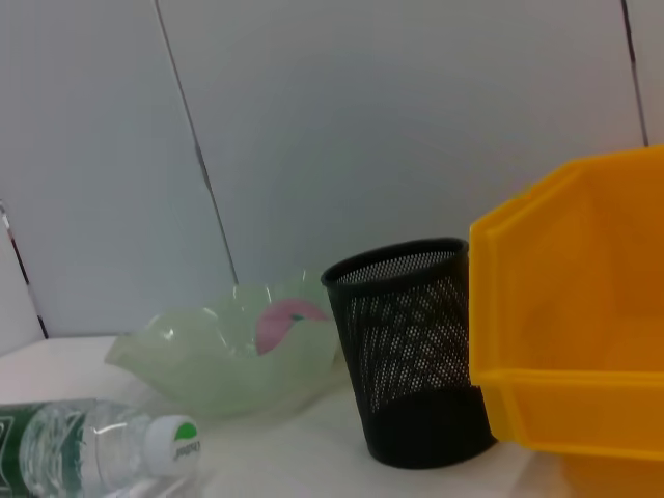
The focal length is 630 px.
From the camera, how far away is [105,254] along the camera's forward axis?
76.9cm

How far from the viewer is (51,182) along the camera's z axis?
0.787 meters

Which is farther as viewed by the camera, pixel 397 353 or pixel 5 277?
pixel 5 277

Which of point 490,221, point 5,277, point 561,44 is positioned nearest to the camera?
point 490,221

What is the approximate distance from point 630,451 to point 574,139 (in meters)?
0.260

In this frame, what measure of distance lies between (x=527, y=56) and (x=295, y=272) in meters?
0.288

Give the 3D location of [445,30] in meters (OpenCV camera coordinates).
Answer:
(0.080, -0.164, 0.471)

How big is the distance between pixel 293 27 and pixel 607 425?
1.350 ft

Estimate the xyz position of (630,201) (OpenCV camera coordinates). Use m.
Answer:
(0.188, -0.032, 0.408)

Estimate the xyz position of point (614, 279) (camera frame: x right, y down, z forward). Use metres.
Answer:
(0.186, 0.019, 0.427)

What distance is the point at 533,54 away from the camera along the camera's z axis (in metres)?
0.446

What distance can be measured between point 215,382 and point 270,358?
0.145ft

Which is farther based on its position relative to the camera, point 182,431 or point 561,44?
point 561,44

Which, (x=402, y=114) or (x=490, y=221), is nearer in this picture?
(x=490, y=221)

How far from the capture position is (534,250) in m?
0.329

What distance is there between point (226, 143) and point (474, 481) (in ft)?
1.351

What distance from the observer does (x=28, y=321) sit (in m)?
0.894

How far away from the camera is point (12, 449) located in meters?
0.374

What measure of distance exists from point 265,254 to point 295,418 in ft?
0.748

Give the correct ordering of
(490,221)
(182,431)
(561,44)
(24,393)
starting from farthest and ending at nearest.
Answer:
1. (24,393)
2. (561,44)
3. (182,431)
4. (490,221)

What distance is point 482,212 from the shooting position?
19.48 inches

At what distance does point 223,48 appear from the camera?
0.580 meters

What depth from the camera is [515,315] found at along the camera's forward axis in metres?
0.296
